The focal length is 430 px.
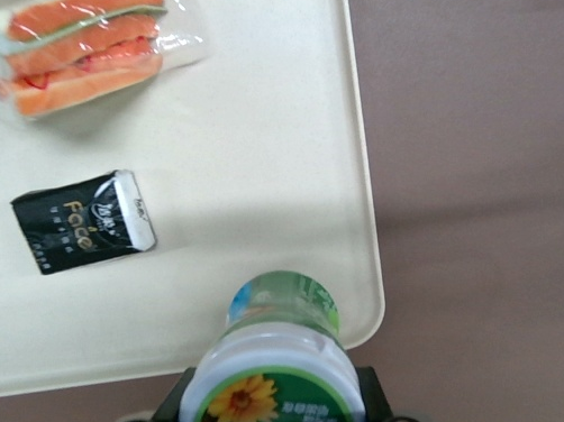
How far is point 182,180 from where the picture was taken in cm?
30.2

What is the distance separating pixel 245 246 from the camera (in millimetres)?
309

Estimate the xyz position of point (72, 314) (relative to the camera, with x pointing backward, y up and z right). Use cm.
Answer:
(-32.7, -7.8, -15.6)

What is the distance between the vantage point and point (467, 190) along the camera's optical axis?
0.961 feet

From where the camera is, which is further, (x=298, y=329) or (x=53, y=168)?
(x=53, y=168)

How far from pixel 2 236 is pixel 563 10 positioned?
0.405 metres

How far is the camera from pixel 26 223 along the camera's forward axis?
0.283 meters

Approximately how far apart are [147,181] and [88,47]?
0.099 m

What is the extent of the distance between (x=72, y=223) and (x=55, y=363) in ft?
0.424

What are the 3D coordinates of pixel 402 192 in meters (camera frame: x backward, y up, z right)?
(-0.296, 0.013, 0.084)

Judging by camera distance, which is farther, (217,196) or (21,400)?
(21,400)

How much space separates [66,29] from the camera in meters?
0.213

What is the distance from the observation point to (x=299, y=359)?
11.3 cm

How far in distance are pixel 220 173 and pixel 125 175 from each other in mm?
61

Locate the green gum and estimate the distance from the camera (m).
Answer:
(275,420), 0.116 m

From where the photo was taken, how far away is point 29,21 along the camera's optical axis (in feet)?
0.652

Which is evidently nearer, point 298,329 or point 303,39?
point 298,329

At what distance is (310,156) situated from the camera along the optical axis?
29.4 centimetres
